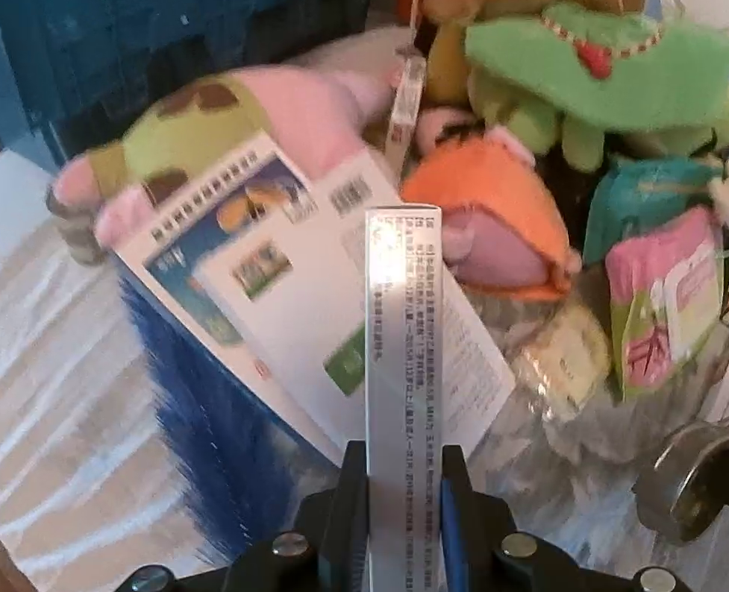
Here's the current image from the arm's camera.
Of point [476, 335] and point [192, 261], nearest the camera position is point [192, 261].
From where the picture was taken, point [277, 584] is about 67mm away.
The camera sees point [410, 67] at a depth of 374mm.
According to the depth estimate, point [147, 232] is 188mm from the camera.
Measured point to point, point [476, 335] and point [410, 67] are 262mm apart.
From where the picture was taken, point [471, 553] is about 74mm away.
